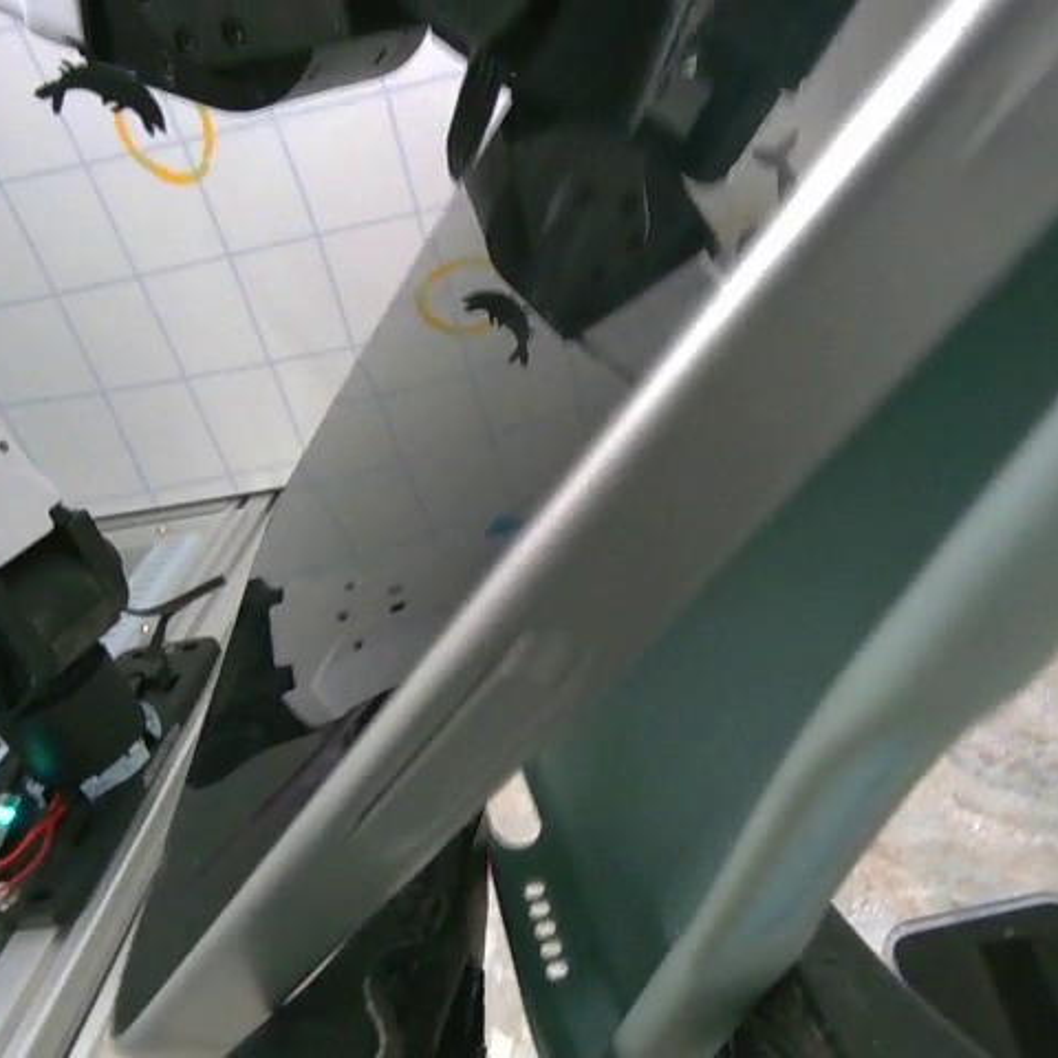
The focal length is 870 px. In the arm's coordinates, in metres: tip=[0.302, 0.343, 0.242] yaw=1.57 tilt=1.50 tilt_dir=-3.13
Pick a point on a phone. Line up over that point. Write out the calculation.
Phone: at (1021, 975)
Going straight down, the gripper lands: below the image
Gap right in the image ≈ 0.107 m
Gap up in the image ≈ 0.109 m
Image right, in the arm's axes = (cos(yaw), sin(yaw)) = (cos(1.57), sin(1.57)) = (0.001, 1.000)
Image up, in the arm's axes = (-sin(yaw), cos(yaw)) = (-1.000, 0.001)
Move = gap right · image right + gap up · image up = 0.107 · (0.001, 1.000) + 0.109 · (-1.000, 0.001) = (-0.109, 0.107) m
Target = tip + move = (0.302, 0.343) + (-0.109, 0.107) = (0.193, 0.450) m
Distance to move = √((-0.109)² + 0.107²) = 0.153 m
Lined up before the move (within 0.02 m)? 0.153 ≥ 0.02, so no
